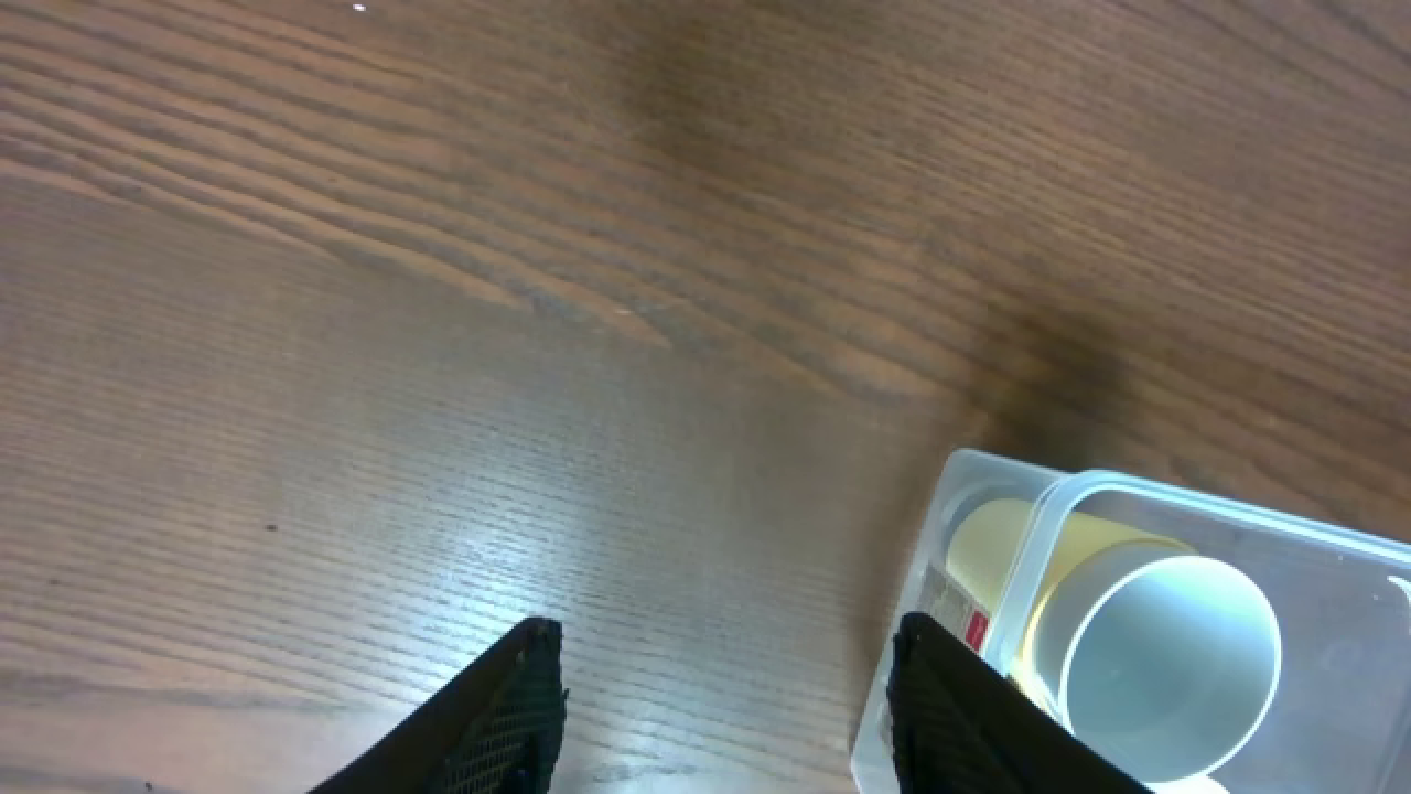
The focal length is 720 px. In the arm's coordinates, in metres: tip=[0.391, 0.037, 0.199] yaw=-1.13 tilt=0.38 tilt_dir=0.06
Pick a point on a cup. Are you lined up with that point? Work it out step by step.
Cup: at (1158, 649)
Going straight down, the gripper lands at: (634, 425)
Error right in the image: about 0.182 m
Error up in the image: about -0.069 m
Image right, in the arm's axes = (cos(yaw), sin(yaw)) = (cos(-1.13), sin(-1.13)) = (0.427, -0.904)
Image up, in the arm's axes = (-sin(yaw), cos(yaw)) = (0.904, 0.427)
Move = error right * image right + error up * image up = 0.182 * (0.427, -0.904) + (-0.069) * (0.904, 0.427) = (0.015, -0.194) m
Target = tip + move = (0.391, 0.037) + (0.015, -0.194) = (0.406, -0.157) m
Distance to move = sqrt(0.015^2 + (-0.194)^2) = 0.195 m
Lined up (within 0.02 m)? 0.195 >= 0.02, so no
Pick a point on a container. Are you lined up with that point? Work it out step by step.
Container: at (1330, 742)
Going straight down, the gripper lands at: (634, 425)
Error right in the image: about 0.360 m
Error up in the image: about -0.169 m
Image right, in the arm's axes = (cos(yaw), sin(yaw)) = (cos(-1.13), sin(-1.13)) = (0.427, -0.904)
Image up, in the arm's axes = (-sin(yaw), cos(yaw)) = (0.904, 0.427)
Move = error right * image right + error up * image up = 0.360 * (0.427, -0.904) + (-0.169) * (0.904, 0.427) = (0.001, -0.398) m
Target = tip + move = (0.391, 0.037) + (0.001, -0.398) = (0.392, -0.361) m
Distance to move = sqrt(0.001^2 + (-0.398)^2) = 0.398 m
Lined up (within 0.02 m)? 0.398 >= 0.02, so no
